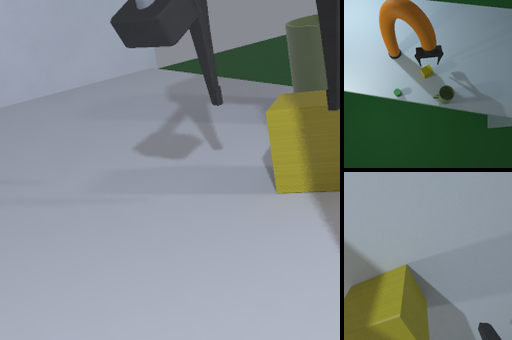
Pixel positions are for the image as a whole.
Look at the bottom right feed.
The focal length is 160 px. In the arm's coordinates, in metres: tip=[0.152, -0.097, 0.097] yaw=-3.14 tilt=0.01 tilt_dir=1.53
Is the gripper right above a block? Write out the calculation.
Block: at (382, 310)
Going straight down, the gripper lands at: (400, 323)
Offset right in the picture: about -0.014 m
Offset up in the picture: about 0.001 m
Picture right, in the arm's axes = (cos(yaw), sin(yaw)) = (cos(-3.14), sin(-3.14)) = (-1.000, -0.002)
Picture up, in the arm's axes = (-sin(yaw), cos(yaw)) = (0.002, -1.000)
Move = offset right * picture right + offset up * picture up = -0.014 * (-1.000, -0.002) + 0.001 * (0.002, -1.000) = (0.014, -0.001) m
New position = tip + move = (0.152, -0.097) + (0.014, -0.001) = (0.166, -0.098) m
Distance to move = sqrt(0.014^2 + (-0.001)^2) = 0.014 m
Lined up (within 0.02 m)? 0.014 < 0.02, so yes
